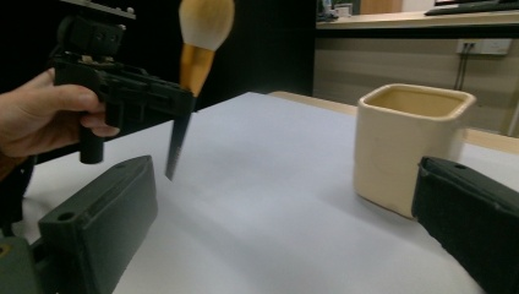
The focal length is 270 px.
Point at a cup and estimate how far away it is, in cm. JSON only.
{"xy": [413, 143], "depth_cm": 22.0}
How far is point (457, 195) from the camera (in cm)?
7.0
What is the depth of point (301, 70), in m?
1.354
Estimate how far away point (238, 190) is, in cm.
32.9
